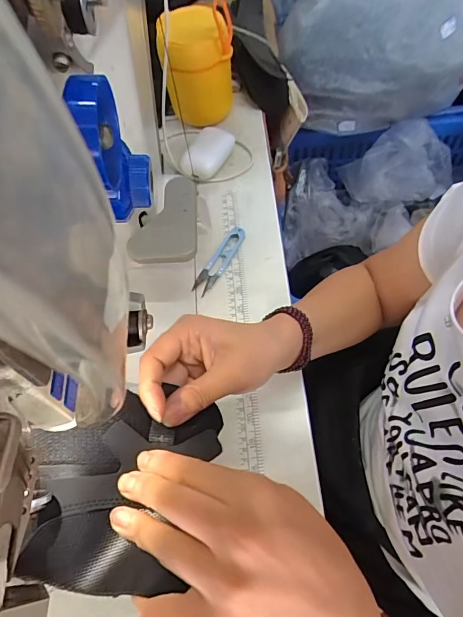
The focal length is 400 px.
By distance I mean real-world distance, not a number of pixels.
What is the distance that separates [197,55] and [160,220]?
241mm

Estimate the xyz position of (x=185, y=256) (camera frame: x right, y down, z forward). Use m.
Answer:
(-0.046, -0.053, 0.401)

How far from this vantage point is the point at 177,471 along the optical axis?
0.21 metres

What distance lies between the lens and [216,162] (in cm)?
55.6

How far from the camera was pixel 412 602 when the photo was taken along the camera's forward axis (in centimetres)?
40.9

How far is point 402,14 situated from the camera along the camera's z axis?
2.007 feet

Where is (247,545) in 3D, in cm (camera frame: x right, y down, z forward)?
(0.7, 10.1, 16.9)

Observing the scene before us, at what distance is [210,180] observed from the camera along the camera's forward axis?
55.4 cm

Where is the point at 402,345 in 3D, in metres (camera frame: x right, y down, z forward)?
(0.152, 0.033, 0.353)

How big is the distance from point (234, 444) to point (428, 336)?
0.21 meters

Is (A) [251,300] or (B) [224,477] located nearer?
(B) [224,477]

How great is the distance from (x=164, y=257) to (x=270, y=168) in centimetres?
25.4

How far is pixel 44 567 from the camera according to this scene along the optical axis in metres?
0.20

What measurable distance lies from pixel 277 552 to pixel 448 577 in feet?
0.53

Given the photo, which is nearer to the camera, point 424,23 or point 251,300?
point 251,300

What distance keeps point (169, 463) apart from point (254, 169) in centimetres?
45.0

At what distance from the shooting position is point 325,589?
182 mm

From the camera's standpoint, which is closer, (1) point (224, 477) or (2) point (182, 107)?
(1) point (224, 477)

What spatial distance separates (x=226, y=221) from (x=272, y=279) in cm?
10.6

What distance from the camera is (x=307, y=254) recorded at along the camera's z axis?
0.86m

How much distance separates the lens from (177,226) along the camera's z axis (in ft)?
1.36

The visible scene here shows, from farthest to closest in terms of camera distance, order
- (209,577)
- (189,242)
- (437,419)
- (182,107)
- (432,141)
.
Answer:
1. (432,141)
2. (182,107)
3. (189,242)
4. (437,419)
5. (209,577)

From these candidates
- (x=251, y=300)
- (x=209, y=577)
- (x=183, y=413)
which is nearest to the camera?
(x=209, y=577)
